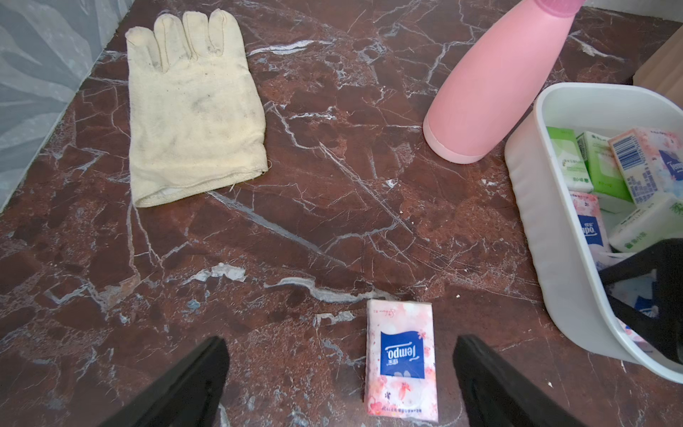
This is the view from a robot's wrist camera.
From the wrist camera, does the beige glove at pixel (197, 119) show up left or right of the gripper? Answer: Left!
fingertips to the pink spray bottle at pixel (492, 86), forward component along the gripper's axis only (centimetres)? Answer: About 15.8 centimetres, forward only.
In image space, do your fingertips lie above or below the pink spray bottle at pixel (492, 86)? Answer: The fingertips appear below the pink spray bottle at pixel (492, 86) in the frame.
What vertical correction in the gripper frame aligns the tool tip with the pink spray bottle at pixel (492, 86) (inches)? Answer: It's 3.3 inches up.
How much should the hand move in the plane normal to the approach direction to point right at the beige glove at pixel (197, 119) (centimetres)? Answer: Go 15.7 centimetres to the left and 5.3 centimetres up.
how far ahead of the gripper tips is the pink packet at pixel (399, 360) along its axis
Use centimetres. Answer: It's 5.0 centimetres.
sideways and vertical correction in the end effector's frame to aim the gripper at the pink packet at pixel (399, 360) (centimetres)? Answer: In the gripper's frame, pointing the fingers straight at the pink packet at pixel (399, 360) calls for a shift of 4.4 centimetres to the right and 8.6 centimetres down.
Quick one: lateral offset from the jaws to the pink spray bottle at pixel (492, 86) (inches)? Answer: Roughly 5.0 inches to the right.
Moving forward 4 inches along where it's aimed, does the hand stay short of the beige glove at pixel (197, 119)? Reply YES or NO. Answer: YES
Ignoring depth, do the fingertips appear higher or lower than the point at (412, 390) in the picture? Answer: In the picture, the fingertips appear higher than the point at (412, 390).
